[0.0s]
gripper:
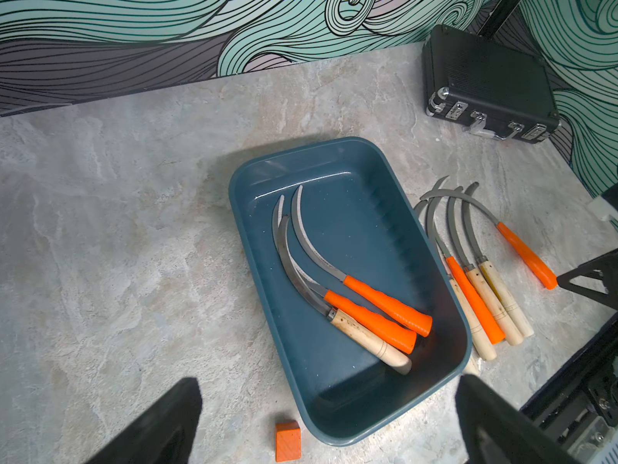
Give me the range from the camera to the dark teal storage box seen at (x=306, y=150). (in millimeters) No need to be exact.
389 millimetres
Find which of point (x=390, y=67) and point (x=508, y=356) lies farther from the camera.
Point (x=390, y=67)
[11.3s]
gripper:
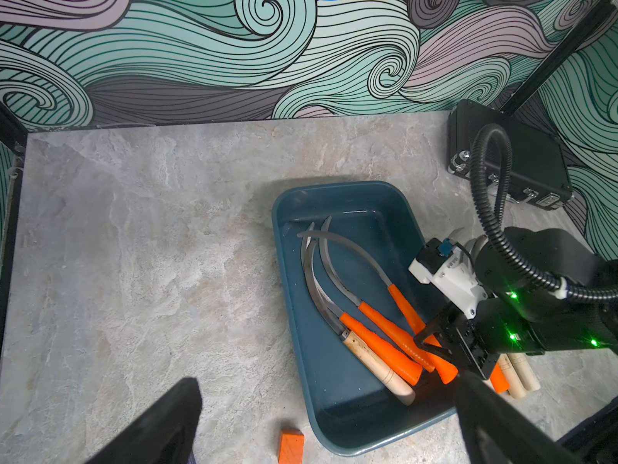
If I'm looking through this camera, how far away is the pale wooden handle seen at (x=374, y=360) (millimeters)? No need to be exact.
383 millimetres
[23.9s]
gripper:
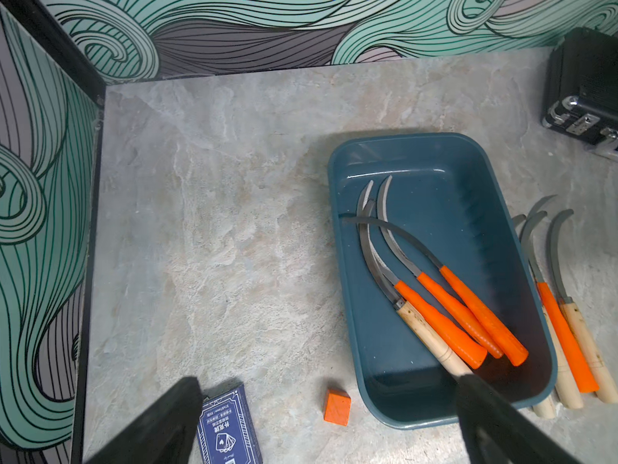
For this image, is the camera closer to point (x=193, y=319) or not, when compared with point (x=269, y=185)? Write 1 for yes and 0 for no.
1
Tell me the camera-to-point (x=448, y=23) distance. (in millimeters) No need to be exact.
474 millimetres
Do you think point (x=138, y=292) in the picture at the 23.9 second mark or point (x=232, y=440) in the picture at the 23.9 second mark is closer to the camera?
Point (x=232, y=440) in the picture at the 23.9 second mark
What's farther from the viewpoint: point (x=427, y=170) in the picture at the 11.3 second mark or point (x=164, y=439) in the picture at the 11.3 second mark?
Point (x=427, y=170) in the picture at the 11.3 second mark
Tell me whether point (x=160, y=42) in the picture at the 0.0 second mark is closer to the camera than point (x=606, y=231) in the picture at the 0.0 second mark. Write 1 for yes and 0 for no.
1
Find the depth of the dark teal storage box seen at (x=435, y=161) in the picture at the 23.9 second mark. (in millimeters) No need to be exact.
427 millimetres
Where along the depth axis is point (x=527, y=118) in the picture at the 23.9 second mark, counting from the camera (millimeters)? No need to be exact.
476 millimetres
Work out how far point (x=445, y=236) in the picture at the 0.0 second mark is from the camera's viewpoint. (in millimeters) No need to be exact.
447 millimetres
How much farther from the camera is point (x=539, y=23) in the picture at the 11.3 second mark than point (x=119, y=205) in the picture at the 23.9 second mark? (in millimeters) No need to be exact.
131 millimetres
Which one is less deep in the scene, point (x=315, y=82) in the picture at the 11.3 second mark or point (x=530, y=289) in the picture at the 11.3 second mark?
Point (x=530, y=289) in the picture at the 11.3 second mark
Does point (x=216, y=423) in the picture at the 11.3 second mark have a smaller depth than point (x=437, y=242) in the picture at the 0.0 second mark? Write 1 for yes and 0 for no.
1
